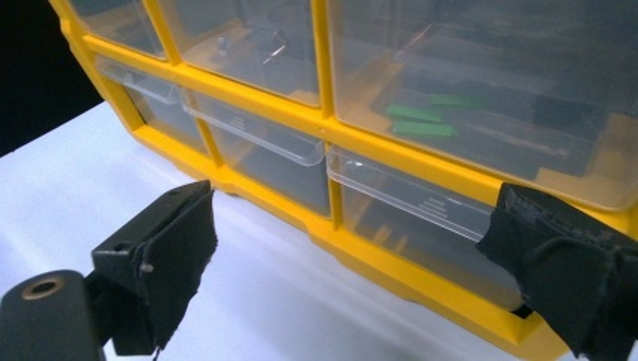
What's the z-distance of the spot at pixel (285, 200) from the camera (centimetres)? About 25.0 centimetres from the camera.
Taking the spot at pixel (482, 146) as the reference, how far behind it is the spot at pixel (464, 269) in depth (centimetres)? The gap is 5.7 centimetres.
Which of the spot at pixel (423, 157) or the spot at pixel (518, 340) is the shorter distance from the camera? Pretty sure it's the spot at pixel (423, 157).
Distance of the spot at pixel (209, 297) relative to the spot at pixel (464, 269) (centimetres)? It's about 16.7 centimetres.
